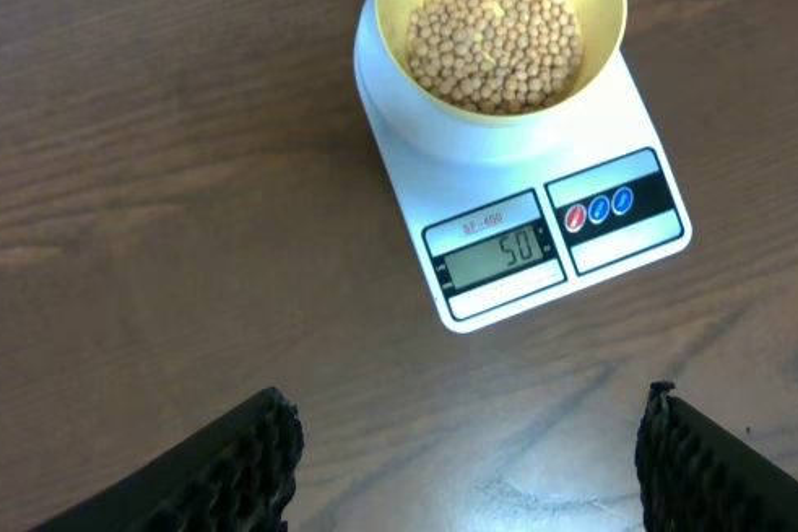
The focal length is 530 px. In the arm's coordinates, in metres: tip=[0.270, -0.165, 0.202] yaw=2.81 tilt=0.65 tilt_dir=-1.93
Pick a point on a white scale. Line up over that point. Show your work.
White scale: at (543, 209)
Where the gripper would land: (462, 371)
Gap right in the image ≈ 0.043 m
Gap up in the image ≈ 0.089 m
Image right, in the arm's axes = (cos(yaw), sin(yaw)) = (cos(2.81), sin(2.81)) = (-0.946, 0.326)
Image up, in the arm's axes = (-sin(yaw), cos(yaw)) = (-0.326, -0.946)
Move = gap right * image right + gap up * image up = 0.043 * (-0.946, 0.326) + 0.089 * (-0.326, -0.946) = (-0.070, -0.070) m
Target = tip + move = (0.270, -0.165) + (-0.070, -0.070) = (0.200, -0.235) m
Distance to move = sqrt((-0.070)^2 + (-0.070)^2) = 0.099 m
Lined up before moving (within 0.02 m)? 0.099 >= 0.02, so no
